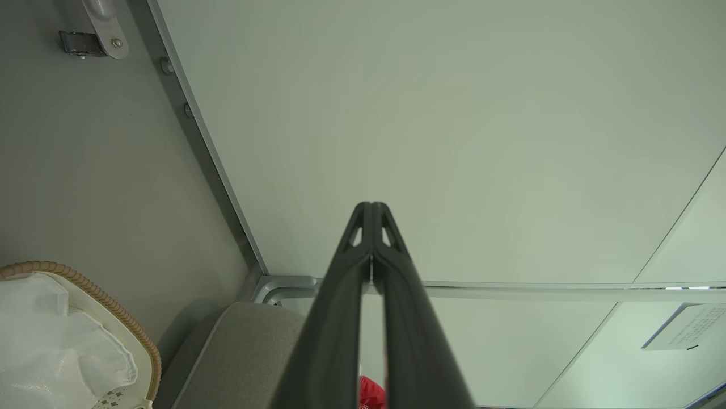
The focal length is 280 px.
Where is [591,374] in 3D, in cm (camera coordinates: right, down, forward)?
(92.5, 72.9, 106.8)

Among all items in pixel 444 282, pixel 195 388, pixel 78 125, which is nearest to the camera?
pixel 78 125

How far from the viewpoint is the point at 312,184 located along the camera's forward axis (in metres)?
0.69

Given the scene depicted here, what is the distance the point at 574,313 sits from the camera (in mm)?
875

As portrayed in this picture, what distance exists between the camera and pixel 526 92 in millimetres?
512

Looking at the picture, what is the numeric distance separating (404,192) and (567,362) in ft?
3.43

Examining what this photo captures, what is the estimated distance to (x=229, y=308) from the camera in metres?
0.66

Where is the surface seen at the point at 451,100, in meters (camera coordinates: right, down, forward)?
(0.173, -0.185, 0.541)

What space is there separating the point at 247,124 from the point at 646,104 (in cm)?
80.2

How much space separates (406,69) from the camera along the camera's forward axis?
1.695 feet

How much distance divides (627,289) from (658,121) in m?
0.55

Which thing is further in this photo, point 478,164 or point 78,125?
point 478,164

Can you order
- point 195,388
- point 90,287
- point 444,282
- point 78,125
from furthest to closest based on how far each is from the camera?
point 444,282
point 195,388
point 78,125
point 90,287

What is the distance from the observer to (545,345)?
99.5 cm

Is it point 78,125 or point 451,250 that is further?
point 451,250

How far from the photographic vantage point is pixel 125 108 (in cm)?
51.1

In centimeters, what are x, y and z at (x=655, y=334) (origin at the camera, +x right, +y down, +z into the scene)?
(97.3, 46.8, 86.0)

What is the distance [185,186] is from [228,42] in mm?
358

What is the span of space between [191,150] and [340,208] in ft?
1.32

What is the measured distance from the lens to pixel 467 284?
2.825 ft

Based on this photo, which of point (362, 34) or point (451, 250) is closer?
point (362, 34)

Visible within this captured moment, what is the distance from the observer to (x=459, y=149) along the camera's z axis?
0.60 m

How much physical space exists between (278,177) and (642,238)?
0.94m
